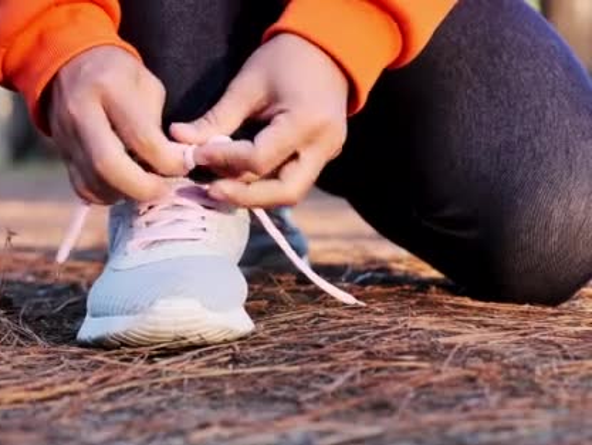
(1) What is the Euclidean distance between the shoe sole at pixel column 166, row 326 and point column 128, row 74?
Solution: ~14.4 centimetres.
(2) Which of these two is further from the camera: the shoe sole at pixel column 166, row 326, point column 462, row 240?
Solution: Point column 462, row 240.
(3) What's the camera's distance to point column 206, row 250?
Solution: ~104.5 centimetres.
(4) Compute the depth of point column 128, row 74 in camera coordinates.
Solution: ~100.3 centimetres.
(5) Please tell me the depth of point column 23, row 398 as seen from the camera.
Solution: ~91.2 centimetres.
